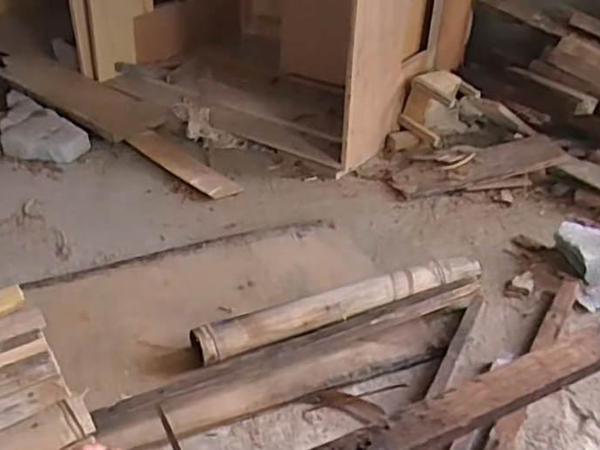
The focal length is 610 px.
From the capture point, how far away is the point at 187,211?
1.428 m

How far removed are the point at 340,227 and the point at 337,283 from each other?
0.571 feet

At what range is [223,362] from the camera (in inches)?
39.04

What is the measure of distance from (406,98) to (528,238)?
20.45 inches

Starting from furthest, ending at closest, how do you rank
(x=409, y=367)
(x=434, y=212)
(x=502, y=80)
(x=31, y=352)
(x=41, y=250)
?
1. (x=502, y=80)
2. (x=434, y=212)
3. (x=41, y=250)
4. (x=409, y=367)
5. (x=31, y=352)

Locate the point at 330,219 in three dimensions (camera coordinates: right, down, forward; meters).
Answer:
(0.069, -0.013, 1.395)

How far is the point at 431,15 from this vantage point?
1.693 meters

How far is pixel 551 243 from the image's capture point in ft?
4.438

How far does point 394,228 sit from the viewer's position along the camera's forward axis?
4.562 ft

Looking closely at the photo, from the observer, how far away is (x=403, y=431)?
1.428 ft

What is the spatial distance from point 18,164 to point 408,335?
3.706 feet

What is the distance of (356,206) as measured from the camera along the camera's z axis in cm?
145.4

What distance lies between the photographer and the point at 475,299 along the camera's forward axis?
1.144m

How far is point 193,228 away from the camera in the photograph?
4.524 ft

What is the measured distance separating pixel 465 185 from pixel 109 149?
0.939 meters

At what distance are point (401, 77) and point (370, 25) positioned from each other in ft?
0.818

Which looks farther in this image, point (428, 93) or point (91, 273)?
point (428, 93)

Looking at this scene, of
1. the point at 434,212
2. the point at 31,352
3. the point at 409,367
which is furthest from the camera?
the point at 434,212

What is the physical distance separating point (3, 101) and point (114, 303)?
994 mm

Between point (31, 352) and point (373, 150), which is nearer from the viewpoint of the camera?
point (31, 352)

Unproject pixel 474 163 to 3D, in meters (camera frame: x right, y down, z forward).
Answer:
(0.425, -0.151, 1.523)

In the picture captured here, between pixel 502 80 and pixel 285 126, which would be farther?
pixel 502 80

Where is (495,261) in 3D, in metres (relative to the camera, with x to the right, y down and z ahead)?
(0.402, 0.075, 1.289)
